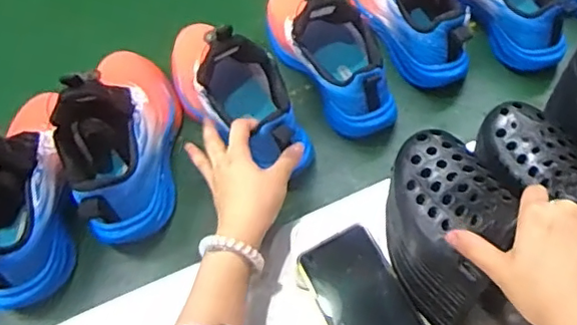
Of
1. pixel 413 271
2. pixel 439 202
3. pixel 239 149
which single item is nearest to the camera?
pixel 439 202

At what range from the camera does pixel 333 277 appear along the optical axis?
0.552 m

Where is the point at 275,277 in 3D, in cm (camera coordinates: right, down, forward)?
(-0.9, 11.4, 58.1)

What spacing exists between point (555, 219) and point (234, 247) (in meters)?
0.270

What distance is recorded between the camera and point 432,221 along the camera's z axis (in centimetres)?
45.2

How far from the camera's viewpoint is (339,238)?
55.5 cm

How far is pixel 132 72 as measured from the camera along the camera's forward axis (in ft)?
2.320

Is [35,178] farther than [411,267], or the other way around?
[35,178]

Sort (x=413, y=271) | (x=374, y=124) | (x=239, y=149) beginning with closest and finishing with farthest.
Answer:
(x=413, y=271) < (x=239, y=149) < (x=374, y=124)

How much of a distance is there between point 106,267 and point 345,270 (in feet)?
0.866

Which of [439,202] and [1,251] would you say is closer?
[439,202]

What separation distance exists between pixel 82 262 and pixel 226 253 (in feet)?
0.740

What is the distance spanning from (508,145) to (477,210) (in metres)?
0.080

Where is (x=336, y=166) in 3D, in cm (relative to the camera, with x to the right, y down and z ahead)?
(5.7, 0.4, 66.5)

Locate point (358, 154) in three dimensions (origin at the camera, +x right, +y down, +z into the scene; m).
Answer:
(0.084, -0.009, 0.668)

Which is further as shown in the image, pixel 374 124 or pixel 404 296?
pixel 374 124

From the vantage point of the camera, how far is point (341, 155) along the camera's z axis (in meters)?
0.670

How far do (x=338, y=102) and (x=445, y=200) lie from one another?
0.706 ft

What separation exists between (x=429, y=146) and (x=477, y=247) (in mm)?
112

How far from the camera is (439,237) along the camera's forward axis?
0.445 meters

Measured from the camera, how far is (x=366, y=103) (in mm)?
615

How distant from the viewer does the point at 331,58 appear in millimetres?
698

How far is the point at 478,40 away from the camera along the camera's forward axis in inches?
28.23
